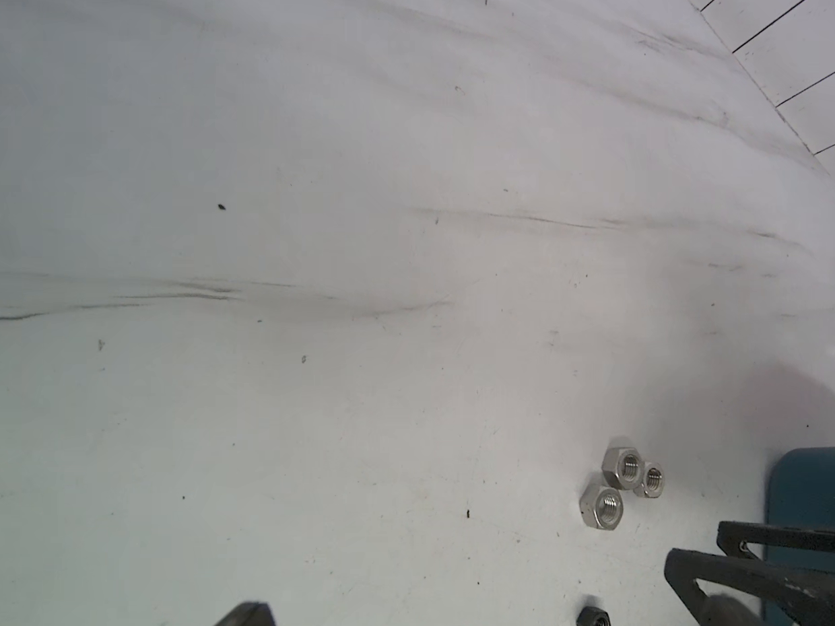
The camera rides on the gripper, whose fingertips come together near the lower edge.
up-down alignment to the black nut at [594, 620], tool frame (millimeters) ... down 158
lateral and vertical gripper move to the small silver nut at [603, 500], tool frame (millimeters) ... right 85, down 112
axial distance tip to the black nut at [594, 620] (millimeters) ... 108
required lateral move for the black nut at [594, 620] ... right
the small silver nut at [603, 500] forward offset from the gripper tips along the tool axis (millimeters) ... 152
